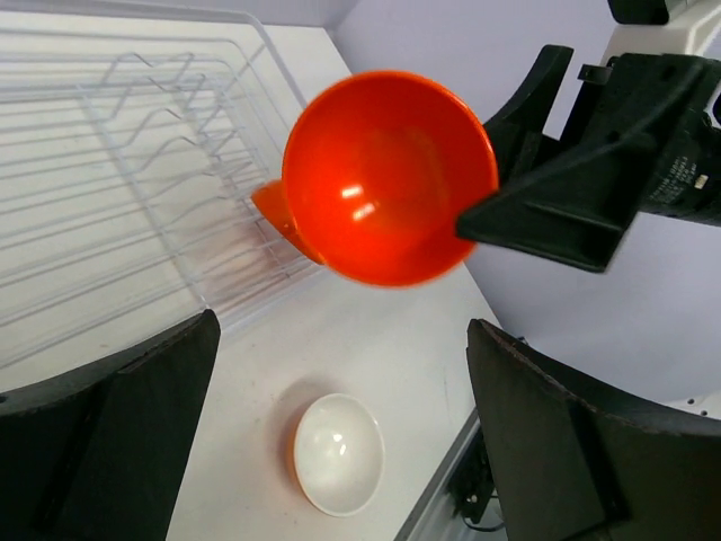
Q1. Measuring x from the photo's centre, increasing to the left, is the rack @ (141, 141)'s horizontal error negative or positive? Return JSON.
A1. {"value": "positive"}

Q2. To slide the rack @ (141, 141) away from the centre of the photo, which side of it should you push on, right or left? Return JSON.
A2. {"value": "right"}

